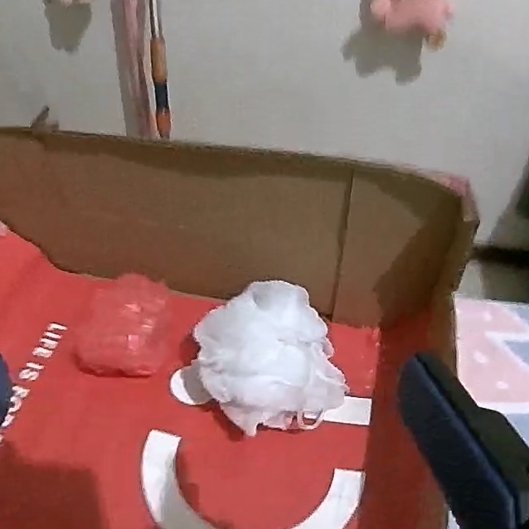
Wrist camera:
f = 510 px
1. Would the red puff at 124,334 go between two walls 10 centimeters apart? True or false?
True
2. Using depth, how far is the red puff at 124,334 from the white puff at 272,355? Answer in centimetres.
~9.5 centimeters
3. What's the range from the camera to the box? Answer in centimetres.
~33.4 centimeters
